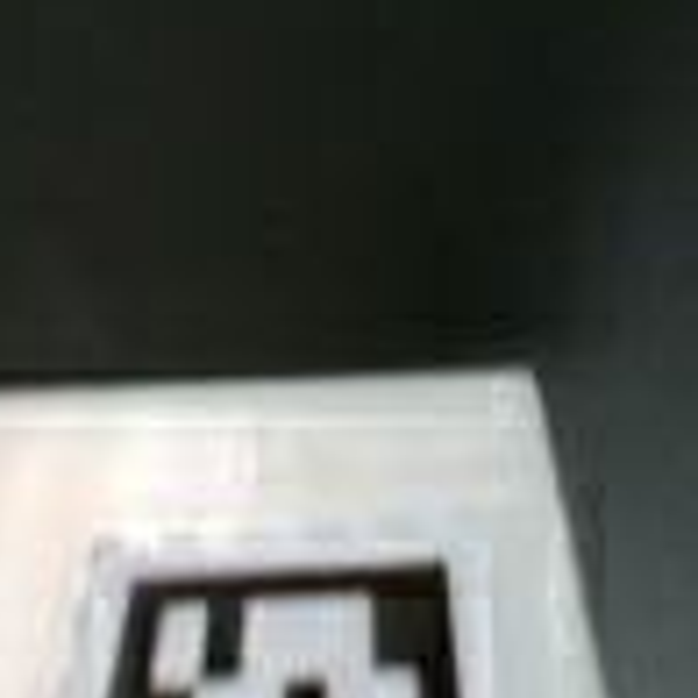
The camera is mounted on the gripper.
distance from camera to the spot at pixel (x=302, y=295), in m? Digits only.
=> 0.100
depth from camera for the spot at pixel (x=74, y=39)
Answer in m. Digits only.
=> 0.096
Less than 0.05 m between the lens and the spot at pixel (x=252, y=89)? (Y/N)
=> N
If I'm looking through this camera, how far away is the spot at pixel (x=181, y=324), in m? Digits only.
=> 0.100
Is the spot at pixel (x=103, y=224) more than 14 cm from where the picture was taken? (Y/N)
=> N
